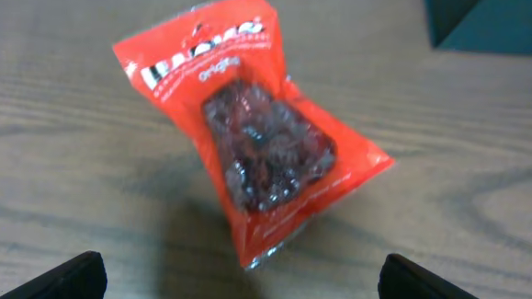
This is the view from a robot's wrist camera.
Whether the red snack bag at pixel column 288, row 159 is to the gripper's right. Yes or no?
Yes.

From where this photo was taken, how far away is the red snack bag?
Approximately 174 millimeters.

